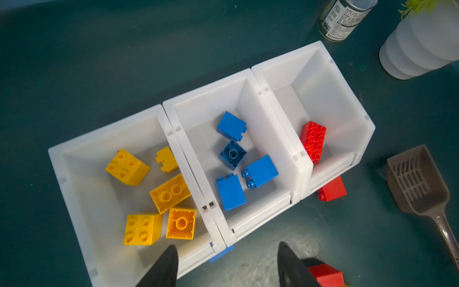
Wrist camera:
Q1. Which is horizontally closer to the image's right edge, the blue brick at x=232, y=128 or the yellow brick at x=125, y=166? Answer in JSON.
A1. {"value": "the blue brick"}

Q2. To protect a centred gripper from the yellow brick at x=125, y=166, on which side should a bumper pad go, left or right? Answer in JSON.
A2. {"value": "left"}

